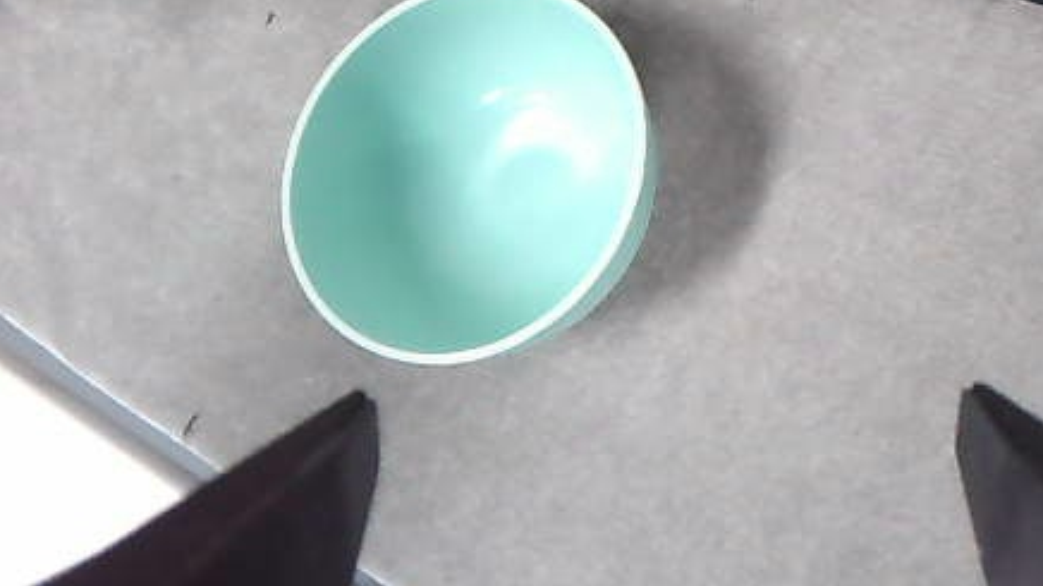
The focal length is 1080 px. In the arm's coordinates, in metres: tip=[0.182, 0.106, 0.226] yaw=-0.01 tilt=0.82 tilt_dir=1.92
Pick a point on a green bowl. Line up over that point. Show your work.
Green bowl: pixel (470, 168)
Going straight down, the gripper lands at: (922, 531)
Error right in the picture ≈ -0.142 m
Error up in the picture ≈ 0.119 m
Picture right, in the arm's axes = (cos(yaw), sin(yaw)) = (cos(-0.01), sin(-0.01)) = (1.000, -0.010)
Picture up, in the arm's axes = (-sin(yaw), cos(yaw)) = (0.010, 1.000)
Move = error right · picture right + error up · picture up = -0.142 · (1.000, -0.010) + 0.119 · (0.010, 1.000) = (-0.141, 0.120) m
Goal = tip + move = (0.182, 0.106) + (-0.141, 0.120) = (0.041, 0.226) m
Length of the move = √((-0.141)² + 0.120²) = 0.185 m
Lined up to begin with (within 0.02 m)? 0.185 ≥ 0.02, so no
